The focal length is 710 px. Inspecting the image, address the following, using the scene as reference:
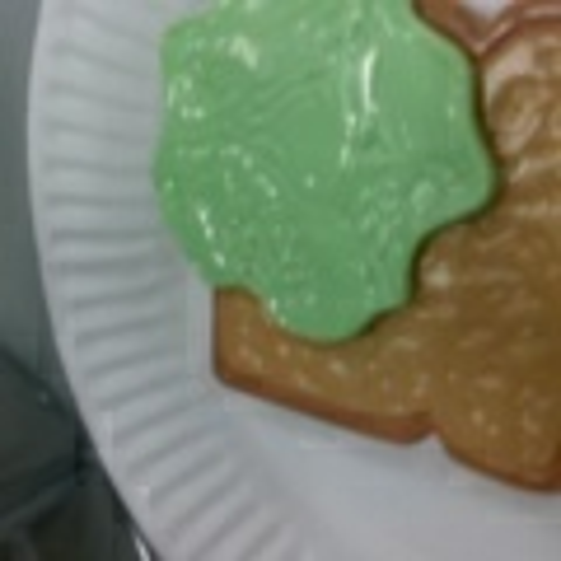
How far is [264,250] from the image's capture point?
0.142m

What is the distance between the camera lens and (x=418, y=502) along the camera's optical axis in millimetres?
154

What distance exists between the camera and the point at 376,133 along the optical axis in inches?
4.82

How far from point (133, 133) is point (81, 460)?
0.106 meters

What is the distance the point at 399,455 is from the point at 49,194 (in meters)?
0.105

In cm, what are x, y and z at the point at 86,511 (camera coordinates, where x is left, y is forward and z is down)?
(6.7, 22.2, 6.5)

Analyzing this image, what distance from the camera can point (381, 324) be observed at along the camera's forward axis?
134mm

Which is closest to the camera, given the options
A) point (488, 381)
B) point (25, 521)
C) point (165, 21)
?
point (488, 381)

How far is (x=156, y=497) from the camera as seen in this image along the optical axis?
0.177m

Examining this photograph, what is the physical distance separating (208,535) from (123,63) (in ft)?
0.369

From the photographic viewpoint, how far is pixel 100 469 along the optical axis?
21.5 cm

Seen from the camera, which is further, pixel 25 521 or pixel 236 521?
pixel 25 521

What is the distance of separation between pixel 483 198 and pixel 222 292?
6.2cm

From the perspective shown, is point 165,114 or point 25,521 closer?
point 165,114

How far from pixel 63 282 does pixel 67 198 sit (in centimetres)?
2.1

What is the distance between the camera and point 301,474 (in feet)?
0.556

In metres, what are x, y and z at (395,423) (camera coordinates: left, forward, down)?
(-0.018, 0.137, 0.023)

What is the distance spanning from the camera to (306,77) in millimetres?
128

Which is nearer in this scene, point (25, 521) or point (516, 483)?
point (516, 483)

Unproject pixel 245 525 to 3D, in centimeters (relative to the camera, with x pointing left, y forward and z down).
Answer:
(1.4, 17.2, 5.4)

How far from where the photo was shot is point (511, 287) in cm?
11.9

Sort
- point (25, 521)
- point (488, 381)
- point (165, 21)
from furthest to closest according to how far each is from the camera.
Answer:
1. point (25, 521)
2. point (165, 21)
3. point (488, 381)
